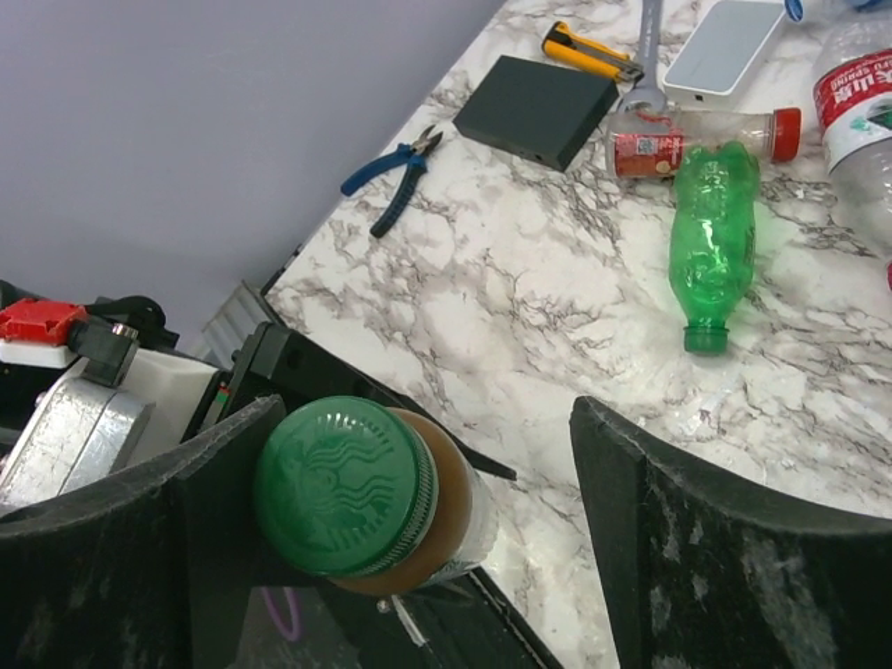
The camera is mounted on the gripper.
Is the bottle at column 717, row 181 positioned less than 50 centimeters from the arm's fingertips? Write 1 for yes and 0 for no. 1
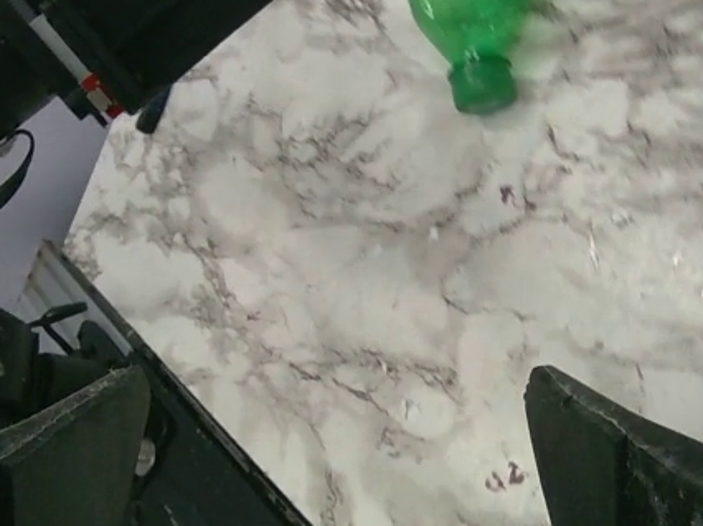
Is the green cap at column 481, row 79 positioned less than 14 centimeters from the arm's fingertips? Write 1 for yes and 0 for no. 0
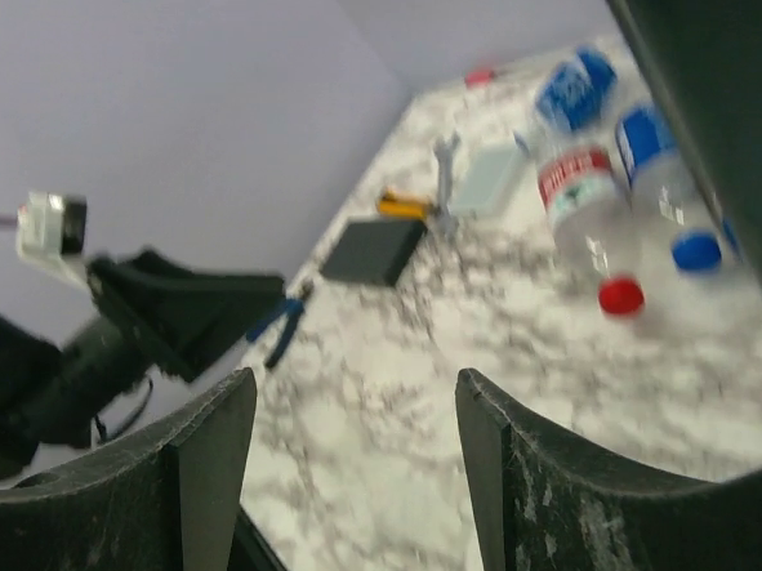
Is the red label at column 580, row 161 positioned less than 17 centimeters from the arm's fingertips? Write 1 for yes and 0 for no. 0
